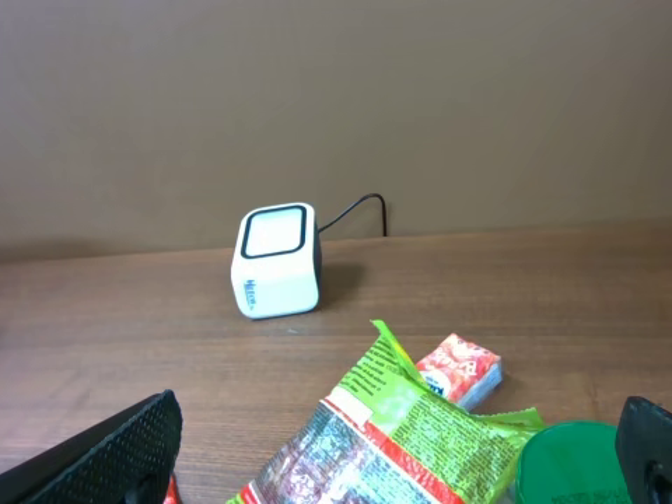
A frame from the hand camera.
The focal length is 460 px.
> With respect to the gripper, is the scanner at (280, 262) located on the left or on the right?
Left.
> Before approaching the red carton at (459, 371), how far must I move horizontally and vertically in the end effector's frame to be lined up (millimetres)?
Right by 44mm, then down by 150mm.
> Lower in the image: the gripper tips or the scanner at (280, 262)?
The gripper tips.
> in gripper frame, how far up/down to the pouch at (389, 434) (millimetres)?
Down by 133mm.
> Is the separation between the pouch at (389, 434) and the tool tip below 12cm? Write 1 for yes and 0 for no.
0
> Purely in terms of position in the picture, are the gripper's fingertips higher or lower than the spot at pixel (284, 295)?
Lower.
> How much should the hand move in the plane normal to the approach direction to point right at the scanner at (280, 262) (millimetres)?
Left by 126mm, then down by 138mm.
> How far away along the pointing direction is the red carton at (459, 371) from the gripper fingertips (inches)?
7.8in.
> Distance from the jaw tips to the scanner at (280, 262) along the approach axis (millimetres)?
355mm.
